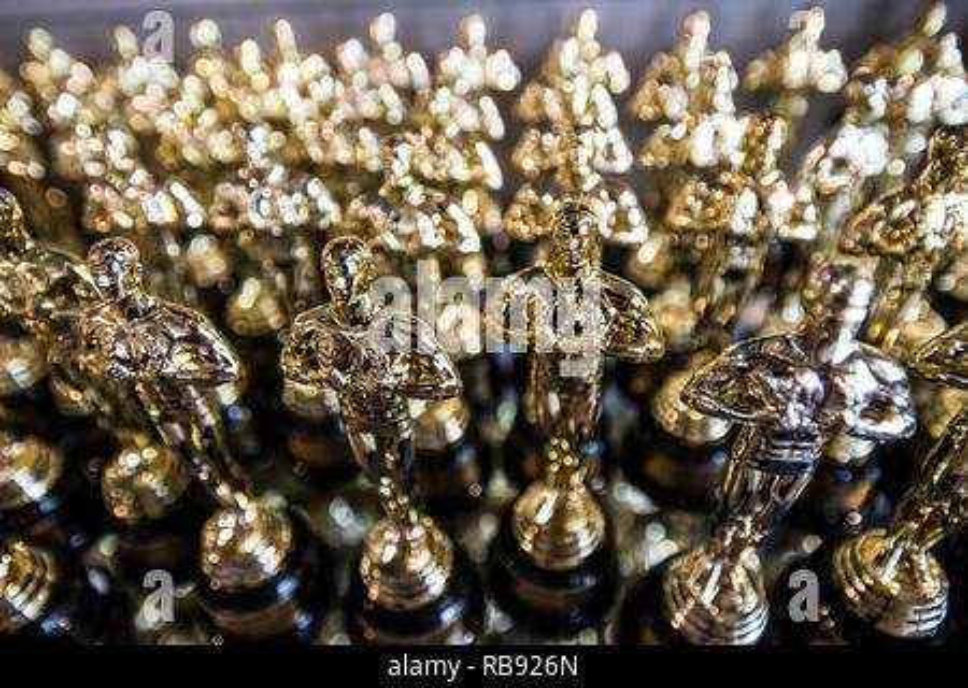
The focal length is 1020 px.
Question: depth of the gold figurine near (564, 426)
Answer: 33.8 centimeters.

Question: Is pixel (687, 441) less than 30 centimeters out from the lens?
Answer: No.

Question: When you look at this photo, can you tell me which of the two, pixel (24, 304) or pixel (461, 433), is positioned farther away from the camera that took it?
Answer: Pixel (461, 433).

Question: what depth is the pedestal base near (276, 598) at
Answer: 35.3 centimeters.

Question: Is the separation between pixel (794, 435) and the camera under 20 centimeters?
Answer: No.

